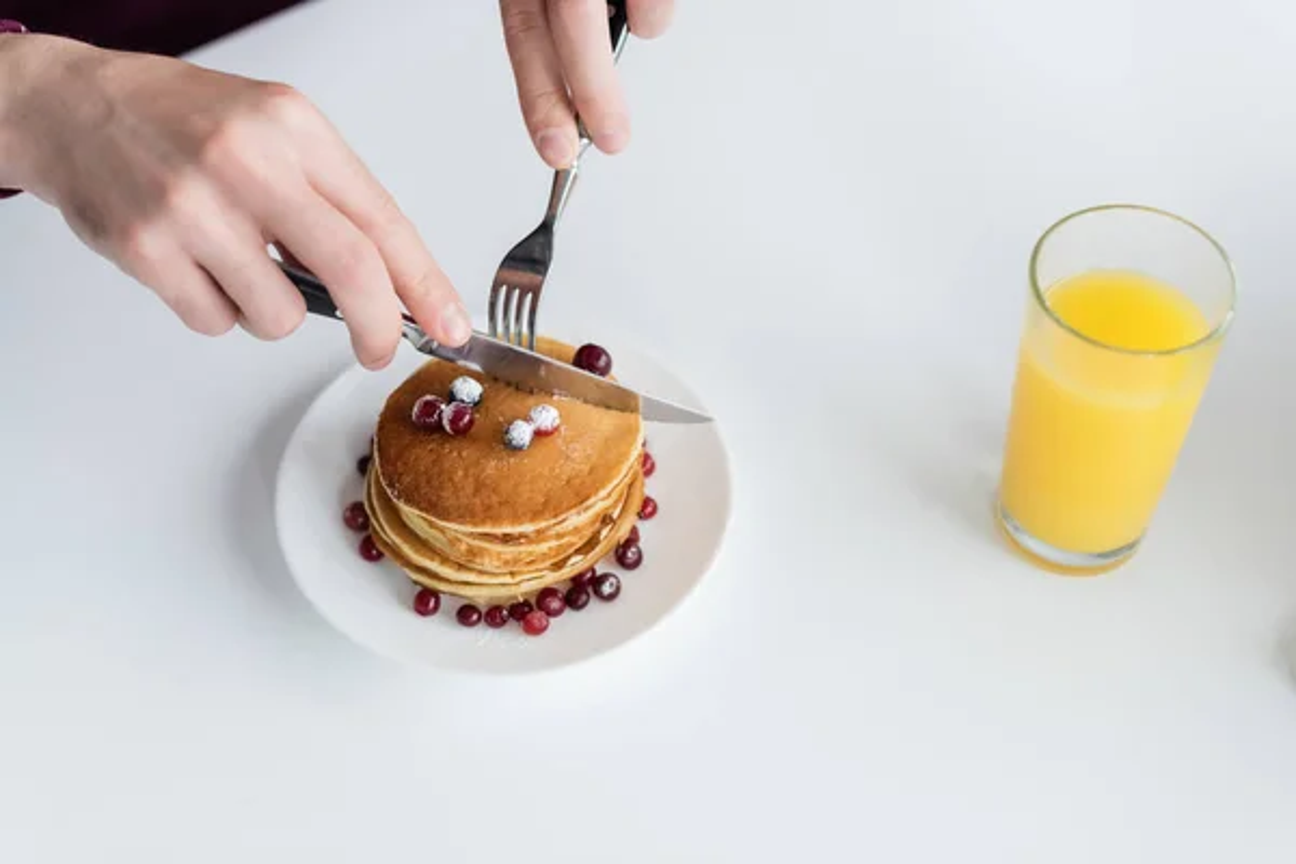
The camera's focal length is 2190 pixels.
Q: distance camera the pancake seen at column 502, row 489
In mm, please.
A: 864 mm
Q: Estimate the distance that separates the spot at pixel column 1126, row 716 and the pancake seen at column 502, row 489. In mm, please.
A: 256 mm
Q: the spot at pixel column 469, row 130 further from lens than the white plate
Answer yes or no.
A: yes
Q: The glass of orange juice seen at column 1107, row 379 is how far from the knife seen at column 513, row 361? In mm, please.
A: 232 mm
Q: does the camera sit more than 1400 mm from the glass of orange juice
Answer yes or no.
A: no
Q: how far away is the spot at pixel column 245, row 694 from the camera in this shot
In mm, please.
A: 858 mm
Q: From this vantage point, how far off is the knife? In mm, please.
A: 874 mm
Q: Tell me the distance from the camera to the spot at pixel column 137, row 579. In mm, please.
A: 894 mm
